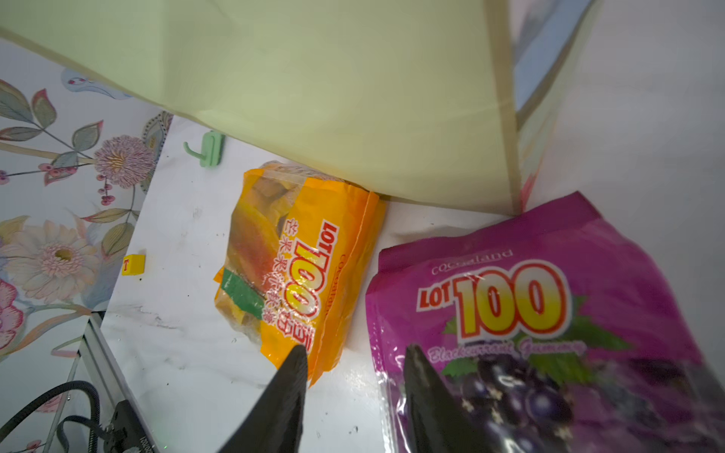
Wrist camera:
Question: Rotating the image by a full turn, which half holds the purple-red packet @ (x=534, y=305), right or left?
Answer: Right

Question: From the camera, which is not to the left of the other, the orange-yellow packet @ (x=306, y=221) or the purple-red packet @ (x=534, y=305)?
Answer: The purple-red packet

